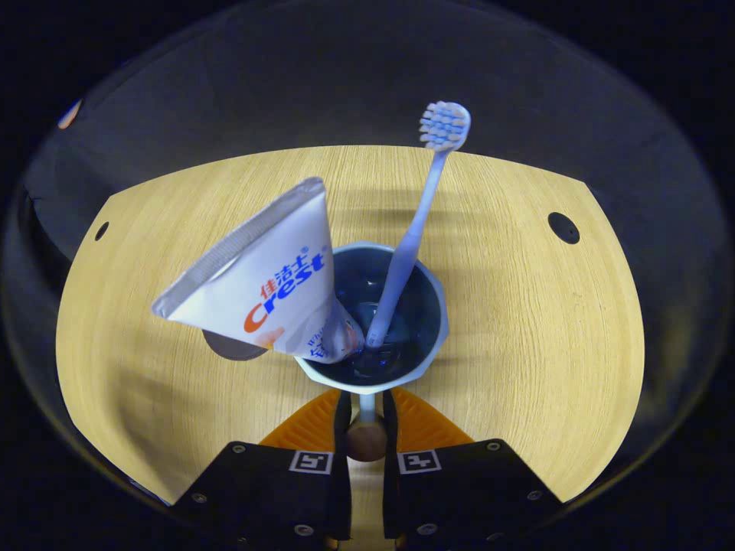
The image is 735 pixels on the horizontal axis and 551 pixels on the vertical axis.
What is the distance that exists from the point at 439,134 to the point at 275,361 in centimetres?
21.0

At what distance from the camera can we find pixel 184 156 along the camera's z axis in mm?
302

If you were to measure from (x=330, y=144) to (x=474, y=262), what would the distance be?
27.4 centimetres

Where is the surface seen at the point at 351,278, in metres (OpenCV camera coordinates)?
(-0.009, 0.002, 0.148)

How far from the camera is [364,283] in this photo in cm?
15.3

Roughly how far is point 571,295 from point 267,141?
46.4 cm

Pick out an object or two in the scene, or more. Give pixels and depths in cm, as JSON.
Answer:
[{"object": "pale blue cup", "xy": [432, 336], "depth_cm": 11.0}, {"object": "wooden desktop", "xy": [543, 321], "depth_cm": 19.2}, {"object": "dark round coaster", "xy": [227, 348], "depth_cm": 19.4}, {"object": "light blue toothbrush", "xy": [416, 229], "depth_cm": 10.7}, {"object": "white toothpaste tube", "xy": [259, 284], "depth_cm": 5.5}]

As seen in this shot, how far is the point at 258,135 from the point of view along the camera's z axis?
286mm

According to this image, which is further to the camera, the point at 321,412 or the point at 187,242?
the point at 187,242

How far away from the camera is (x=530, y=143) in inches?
9.59

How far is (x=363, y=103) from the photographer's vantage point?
0.234 metres

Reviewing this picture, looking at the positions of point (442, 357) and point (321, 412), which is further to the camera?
point (442, 357)

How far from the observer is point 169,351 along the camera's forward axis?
0.189m

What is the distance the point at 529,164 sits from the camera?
0.954 feet

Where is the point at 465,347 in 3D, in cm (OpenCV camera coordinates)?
(8.3, 6.8, 18.7)

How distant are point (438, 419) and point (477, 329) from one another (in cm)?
12.1

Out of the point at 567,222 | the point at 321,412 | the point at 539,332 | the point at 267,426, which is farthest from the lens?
the point at 567,222

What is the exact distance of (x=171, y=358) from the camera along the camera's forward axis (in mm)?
186
